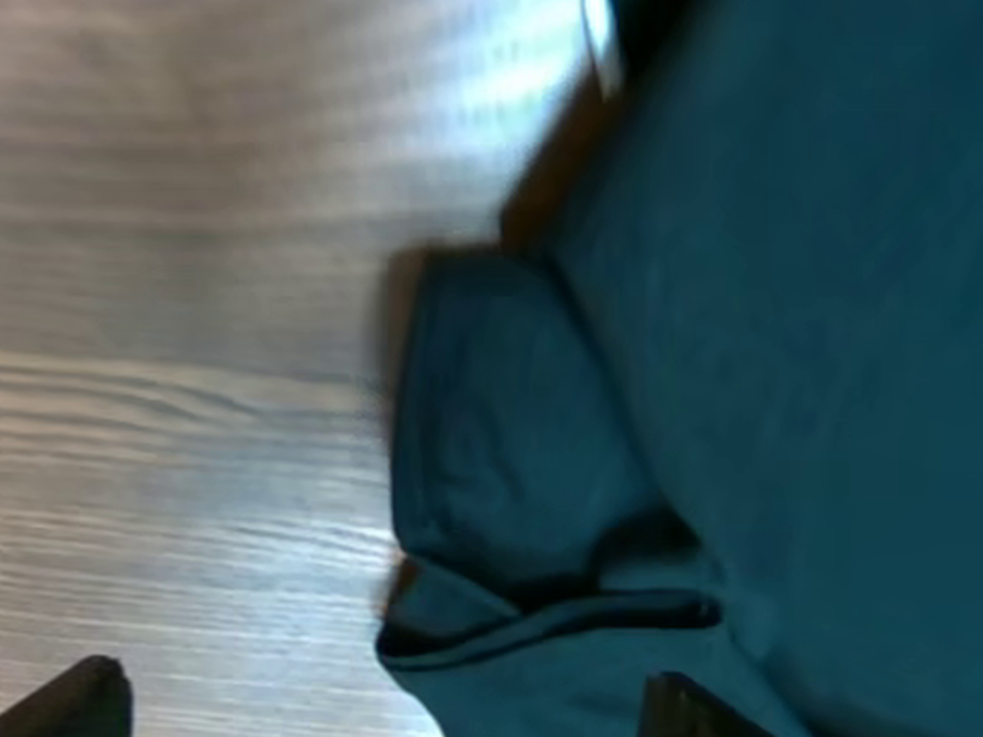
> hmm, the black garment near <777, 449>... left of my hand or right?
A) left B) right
B)
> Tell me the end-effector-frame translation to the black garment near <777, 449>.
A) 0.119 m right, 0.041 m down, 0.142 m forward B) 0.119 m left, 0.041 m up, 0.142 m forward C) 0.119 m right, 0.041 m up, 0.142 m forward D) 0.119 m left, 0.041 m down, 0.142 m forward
A)
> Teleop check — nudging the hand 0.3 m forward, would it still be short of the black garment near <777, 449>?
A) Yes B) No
B)
